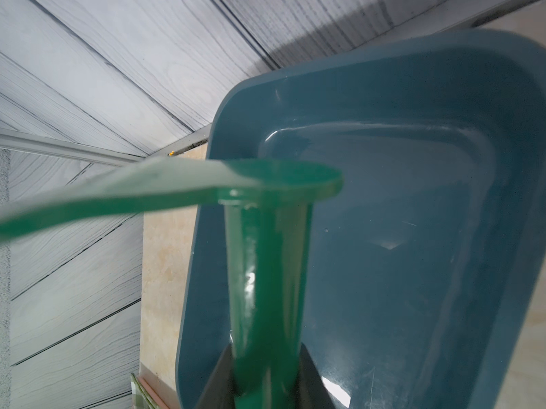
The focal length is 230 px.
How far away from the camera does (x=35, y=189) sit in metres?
0.49

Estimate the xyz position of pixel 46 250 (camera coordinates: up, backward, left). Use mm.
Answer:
(-96, -495, 506)

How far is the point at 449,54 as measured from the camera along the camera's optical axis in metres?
0.12

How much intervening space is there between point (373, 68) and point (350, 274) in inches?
5.81

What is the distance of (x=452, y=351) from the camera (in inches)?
6.03

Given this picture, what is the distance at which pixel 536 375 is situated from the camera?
5.11 inches

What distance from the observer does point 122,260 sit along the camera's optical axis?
580 mm

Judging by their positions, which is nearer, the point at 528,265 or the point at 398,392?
the point at 528,265

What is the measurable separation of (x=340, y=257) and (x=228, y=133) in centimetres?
16.2

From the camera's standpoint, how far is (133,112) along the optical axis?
0.40 m

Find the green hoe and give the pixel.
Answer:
(263, 264)

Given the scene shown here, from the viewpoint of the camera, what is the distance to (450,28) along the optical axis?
18.4 cm

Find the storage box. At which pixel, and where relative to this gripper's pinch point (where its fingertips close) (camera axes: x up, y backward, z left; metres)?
[441, 247], offset (0.027, -0.069, -0.118)

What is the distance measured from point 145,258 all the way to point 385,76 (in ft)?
1.94

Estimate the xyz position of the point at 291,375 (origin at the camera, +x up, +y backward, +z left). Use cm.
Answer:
(-4.9, -6.8, -0.6)

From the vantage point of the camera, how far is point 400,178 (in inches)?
7.14

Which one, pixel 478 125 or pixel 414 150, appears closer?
pixel 478 125

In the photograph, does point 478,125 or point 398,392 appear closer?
point 478,125

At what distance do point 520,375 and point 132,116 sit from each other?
547 mm
